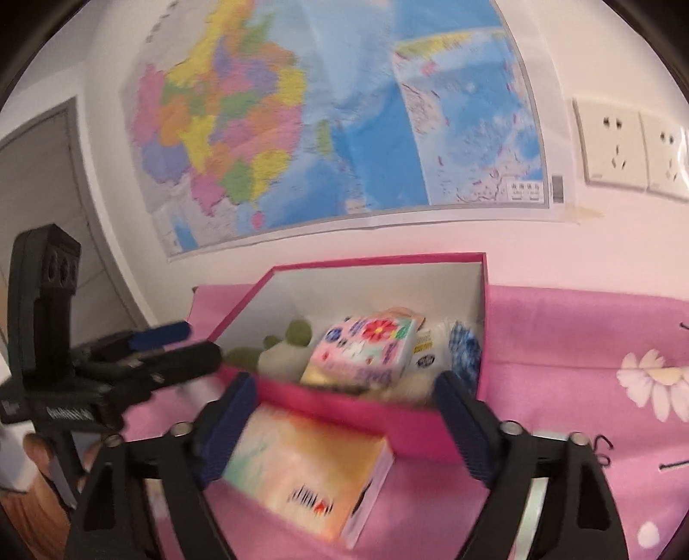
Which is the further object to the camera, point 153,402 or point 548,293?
point 153,402

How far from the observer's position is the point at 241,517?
0.564 feet

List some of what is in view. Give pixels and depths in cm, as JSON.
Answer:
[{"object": "floral tissue pack", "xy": [366, 349], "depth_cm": 19.3}, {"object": "map", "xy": [345, 129], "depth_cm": 25.6}, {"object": "pink box", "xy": [345, 405], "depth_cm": 16.2}, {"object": "colourful tissue pack", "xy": [301, 470], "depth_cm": 15.9}]

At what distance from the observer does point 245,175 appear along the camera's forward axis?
0.361m

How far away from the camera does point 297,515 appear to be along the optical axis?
13.0cm

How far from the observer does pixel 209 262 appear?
55.8 cm

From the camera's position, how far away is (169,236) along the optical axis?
60.5cm

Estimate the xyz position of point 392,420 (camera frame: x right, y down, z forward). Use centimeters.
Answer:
(2.8, 7.3, 15.1)

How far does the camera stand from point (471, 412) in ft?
0.252

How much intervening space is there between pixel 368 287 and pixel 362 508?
0.797ft

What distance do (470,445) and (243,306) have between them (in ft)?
1.016

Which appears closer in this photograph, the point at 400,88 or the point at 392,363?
the point at 392,363

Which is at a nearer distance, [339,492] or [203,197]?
[339,492]

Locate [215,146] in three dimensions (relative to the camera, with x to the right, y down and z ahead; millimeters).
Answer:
(-222, -266, 353)

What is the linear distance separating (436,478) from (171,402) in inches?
15.41

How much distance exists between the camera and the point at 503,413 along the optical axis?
197 mm

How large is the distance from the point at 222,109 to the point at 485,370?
47.5cm

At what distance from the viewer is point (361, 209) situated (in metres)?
0.309
